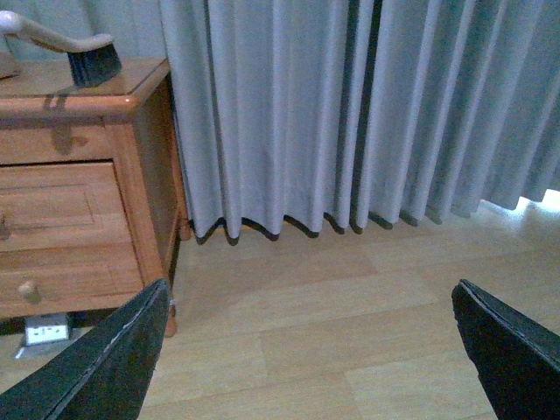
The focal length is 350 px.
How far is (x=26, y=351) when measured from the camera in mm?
662

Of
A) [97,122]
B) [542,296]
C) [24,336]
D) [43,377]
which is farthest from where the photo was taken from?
[542,296]

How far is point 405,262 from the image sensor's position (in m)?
0.964

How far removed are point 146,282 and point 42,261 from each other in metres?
0.171

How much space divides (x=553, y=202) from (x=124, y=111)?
1.351 meters

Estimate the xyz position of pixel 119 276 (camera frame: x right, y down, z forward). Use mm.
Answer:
(-286, 112, 617)

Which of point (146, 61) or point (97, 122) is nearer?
point (97, 122)

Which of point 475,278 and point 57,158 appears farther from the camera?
point 475,278

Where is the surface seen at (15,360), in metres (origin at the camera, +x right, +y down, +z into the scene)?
(-0.499, 0.277, 0.651)

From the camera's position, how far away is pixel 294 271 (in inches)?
37.01

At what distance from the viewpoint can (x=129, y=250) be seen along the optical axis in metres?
0.594

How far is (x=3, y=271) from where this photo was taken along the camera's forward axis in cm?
57.8

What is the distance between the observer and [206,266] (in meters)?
0.958

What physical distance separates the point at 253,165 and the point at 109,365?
2.704 ft

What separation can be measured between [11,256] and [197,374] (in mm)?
385

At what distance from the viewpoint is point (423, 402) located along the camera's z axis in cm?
62.7

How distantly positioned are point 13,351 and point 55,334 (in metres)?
0.084

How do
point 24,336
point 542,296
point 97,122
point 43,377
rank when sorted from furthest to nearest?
point 542,296 → point 24,336 → point 97,122 → point 43,377

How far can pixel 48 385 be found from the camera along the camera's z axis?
62 millimetres

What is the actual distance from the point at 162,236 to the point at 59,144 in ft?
0.774

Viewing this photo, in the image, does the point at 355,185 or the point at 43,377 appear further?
the point at 355,185

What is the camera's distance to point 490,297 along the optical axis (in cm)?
8.8

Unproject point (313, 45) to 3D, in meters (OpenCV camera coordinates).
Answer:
(0.076, -0.382, 0.787)
